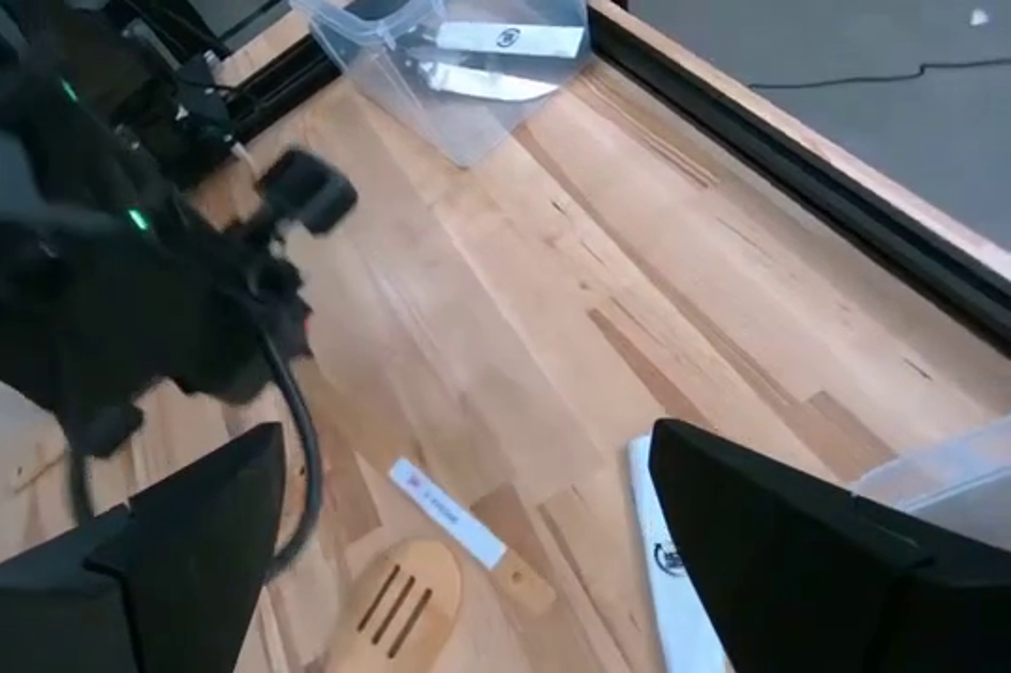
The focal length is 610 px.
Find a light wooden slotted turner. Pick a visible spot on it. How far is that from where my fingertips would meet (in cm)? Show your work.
Where the fingertips would meet: pixel (480, 441), depth ≈ 10.9 cm
Light wooden slotted turner: pixel (399, 617), depth ≈ 33.7 cm
Forward = object depth − fingertip depth = 33.7 − 10.9 = 22.8 cm
Right of the fingertips ≈ -2.2 cm
Down from the fingertips ≈ 13.7 cm
Straight-line distance = √(forward² + right² + down²) = √(22.8² + (-2.2)² + 13.7²) = 26.7 cm
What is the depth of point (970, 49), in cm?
125.1
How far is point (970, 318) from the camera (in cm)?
30.1
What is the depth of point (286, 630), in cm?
37.0
